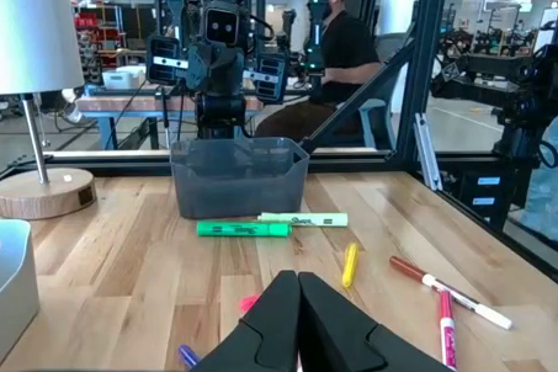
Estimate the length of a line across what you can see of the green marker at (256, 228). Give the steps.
Real size: about 12.1 cm
Opposite edges: (196, 228), (290, 229)
Size in pixels = sqrt((290 - 196)^2 + (229 - 228)^2) = 94 px
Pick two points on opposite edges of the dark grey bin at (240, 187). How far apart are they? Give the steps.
Real size: about 17.8 cm
Opposite edges: (175, 179), (305, 176)
Size in pixels = sqrt((305 - 175)^2 + (179 - 176)^2) = 130 px
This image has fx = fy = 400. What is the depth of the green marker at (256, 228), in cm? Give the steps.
Depth = focal length * real size / size in pixels = 400 * 12.1 / 94 = 51.5 cm
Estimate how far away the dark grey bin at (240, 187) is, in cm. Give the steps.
Depth = focal length * real size / size in pixels = 400 * 17.8 / 130 = 54.8 cm
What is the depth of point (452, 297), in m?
0.393
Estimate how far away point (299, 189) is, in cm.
57.2
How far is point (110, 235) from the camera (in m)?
0.512
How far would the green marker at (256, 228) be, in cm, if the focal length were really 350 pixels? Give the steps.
Depth = focal length * real size / size in pixels = 350 * 12.1 / 94 = 45.1 cm
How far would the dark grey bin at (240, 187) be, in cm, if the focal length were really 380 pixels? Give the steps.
Depth = focal length * real size / size in pixels = 380 * 17.8 / 130 = 52.0 cm
